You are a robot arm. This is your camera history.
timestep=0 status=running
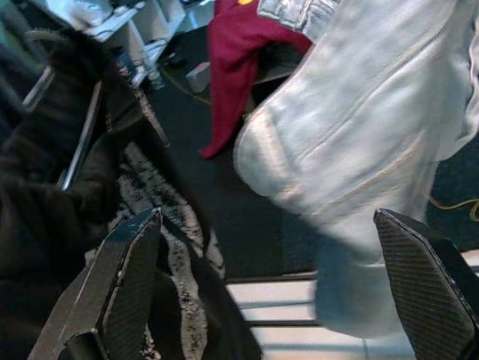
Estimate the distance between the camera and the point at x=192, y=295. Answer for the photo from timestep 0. ~34.3 centimeters
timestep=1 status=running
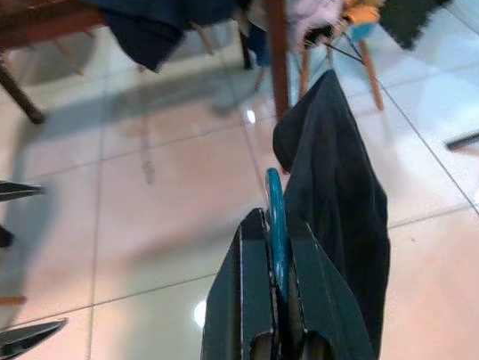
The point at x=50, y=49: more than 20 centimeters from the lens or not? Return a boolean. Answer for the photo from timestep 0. true
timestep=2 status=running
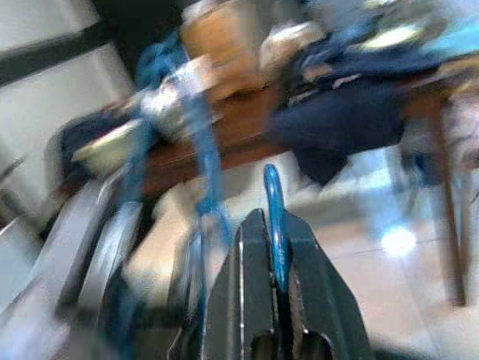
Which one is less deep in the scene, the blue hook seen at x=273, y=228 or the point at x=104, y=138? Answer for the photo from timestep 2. the blue hook seen at x=273, y=228
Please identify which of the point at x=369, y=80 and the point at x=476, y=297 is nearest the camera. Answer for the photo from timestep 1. the point at x=476, y=297
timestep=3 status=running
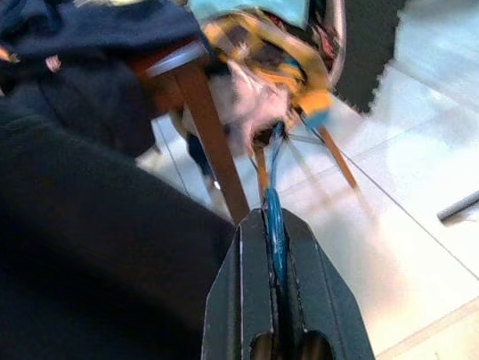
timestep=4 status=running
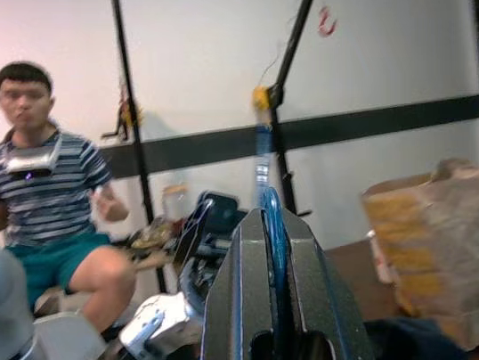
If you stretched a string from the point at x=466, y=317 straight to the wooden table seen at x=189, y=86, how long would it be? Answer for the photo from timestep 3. ~74.9 centimeters
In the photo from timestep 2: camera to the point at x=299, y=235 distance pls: ~8.7 centimeters
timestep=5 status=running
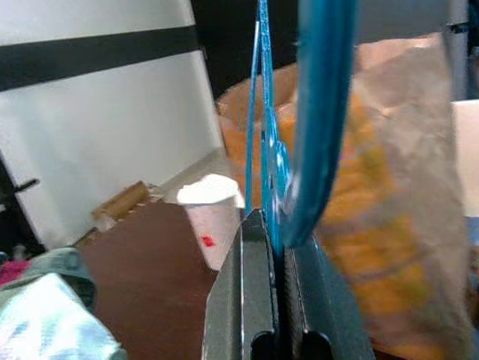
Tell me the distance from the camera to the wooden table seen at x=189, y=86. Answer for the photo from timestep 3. ~50.2 centimeters
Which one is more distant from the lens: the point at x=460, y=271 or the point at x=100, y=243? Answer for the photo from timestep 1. the point at x=100, y=243
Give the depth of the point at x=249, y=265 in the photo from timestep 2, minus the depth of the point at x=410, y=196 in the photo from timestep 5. -16.3 centimeters
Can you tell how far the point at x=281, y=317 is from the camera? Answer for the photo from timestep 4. ~7.5 centimeters
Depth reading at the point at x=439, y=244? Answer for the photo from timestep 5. ~25.4 centimeters
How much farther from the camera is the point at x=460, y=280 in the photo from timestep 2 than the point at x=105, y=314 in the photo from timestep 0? 81.8 centimeters
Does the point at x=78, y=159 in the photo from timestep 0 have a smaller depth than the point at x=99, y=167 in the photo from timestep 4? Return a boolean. true
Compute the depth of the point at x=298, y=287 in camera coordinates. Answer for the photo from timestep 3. ~7.4 centimeters
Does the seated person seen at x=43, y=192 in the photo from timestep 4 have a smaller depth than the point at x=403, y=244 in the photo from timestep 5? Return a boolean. false
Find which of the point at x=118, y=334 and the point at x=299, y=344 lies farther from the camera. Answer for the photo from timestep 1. the point at x=118, y=334
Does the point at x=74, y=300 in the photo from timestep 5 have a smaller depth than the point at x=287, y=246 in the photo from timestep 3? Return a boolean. false
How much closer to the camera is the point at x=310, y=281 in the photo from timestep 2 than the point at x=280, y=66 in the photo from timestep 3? 62.7 centimeters
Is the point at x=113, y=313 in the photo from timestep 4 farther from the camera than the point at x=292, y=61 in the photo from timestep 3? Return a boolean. true
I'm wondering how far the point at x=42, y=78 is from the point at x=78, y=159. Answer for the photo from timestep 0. ~6.1 centimeters
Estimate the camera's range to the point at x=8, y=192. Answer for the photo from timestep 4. ~114.0 centimeters
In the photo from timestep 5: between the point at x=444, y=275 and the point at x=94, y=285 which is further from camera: the point at x=94, y=285
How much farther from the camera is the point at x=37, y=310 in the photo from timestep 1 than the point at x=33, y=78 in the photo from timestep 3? 53.5 centimeters
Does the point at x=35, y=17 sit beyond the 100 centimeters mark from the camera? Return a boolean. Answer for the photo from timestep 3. false
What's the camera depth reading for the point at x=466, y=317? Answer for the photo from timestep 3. ~76.9 centimeters
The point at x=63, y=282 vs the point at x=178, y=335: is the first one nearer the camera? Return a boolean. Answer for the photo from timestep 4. false
